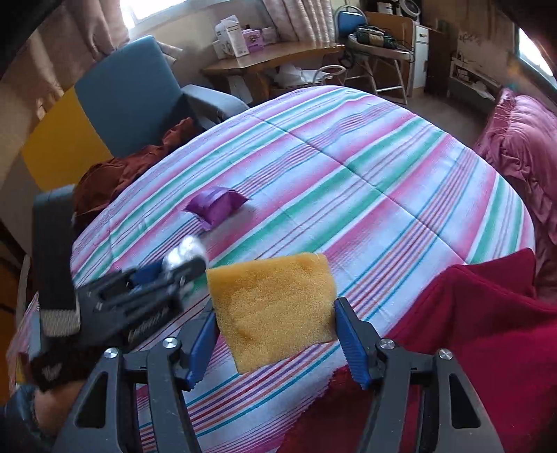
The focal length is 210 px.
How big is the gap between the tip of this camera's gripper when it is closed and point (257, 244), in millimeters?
92

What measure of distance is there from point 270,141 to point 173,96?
2.195 feet

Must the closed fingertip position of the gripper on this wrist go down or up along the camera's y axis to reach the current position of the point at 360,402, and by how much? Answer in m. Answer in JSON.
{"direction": "down", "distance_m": 0.072}

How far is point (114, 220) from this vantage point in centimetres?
29.3

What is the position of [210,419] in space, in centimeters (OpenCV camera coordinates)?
(-5.8, 15.1, 13.1)

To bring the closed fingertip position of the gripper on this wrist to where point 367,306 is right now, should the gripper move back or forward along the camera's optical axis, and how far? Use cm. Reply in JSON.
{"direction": "forward", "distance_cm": 3.0}

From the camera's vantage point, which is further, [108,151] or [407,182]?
[108,151]

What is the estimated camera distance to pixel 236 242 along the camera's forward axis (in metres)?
0.22

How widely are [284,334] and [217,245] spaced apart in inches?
5.59

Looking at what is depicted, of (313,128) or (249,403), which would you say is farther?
(313,128)

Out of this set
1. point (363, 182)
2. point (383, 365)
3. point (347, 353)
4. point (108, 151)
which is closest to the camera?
point (383, 365)

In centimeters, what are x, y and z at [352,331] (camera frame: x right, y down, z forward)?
(3.3, 3.8, 8.5)

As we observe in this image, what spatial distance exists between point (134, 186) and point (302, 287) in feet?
1.23

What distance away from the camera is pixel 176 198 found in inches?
10.83

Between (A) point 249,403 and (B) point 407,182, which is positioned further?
(B) point 407,182

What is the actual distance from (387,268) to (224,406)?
18.4 centimetres

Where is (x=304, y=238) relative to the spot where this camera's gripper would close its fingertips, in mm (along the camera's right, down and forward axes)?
(24, -41, 74)

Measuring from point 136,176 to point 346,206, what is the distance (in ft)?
1.42

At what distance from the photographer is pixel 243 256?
207 millimetres

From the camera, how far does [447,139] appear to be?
0.782 feet

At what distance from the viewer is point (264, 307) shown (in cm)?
10.7

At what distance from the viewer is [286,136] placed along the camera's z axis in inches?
11.56

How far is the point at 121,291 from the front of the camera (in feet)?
0.52

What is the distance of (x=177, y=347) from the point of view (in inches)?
2.75

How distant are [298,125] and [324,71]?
735 millimetres

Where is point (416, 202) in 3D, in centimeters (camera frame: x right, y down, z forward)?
(15.2, -4.5, 19.5)

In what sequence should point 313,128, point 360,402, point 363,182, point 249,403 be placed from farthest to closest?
point 313,128 > point 363,182 > point 249,403 > point 360,402
